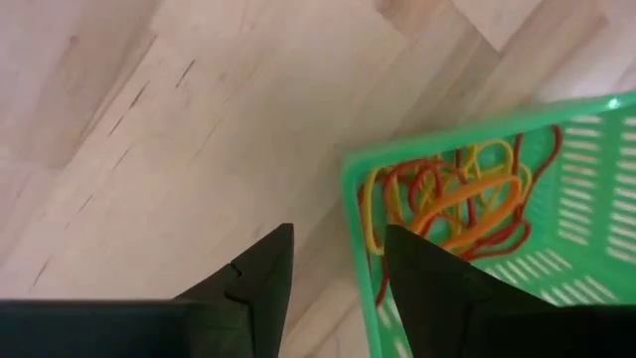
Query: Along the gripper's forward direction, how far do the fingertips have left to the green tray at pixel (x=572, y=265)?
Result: 6 cm
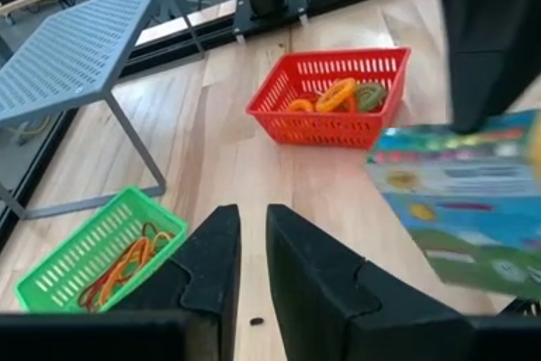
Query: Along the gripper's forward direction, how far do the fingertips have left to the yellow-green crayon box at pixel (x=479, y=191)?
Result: 8 cm
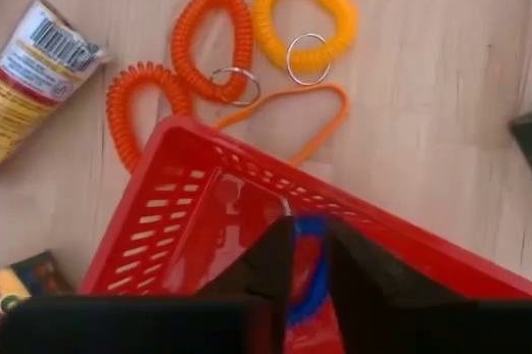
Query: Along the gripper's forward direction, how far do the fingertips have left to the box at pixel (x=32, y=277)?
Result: 3 cm
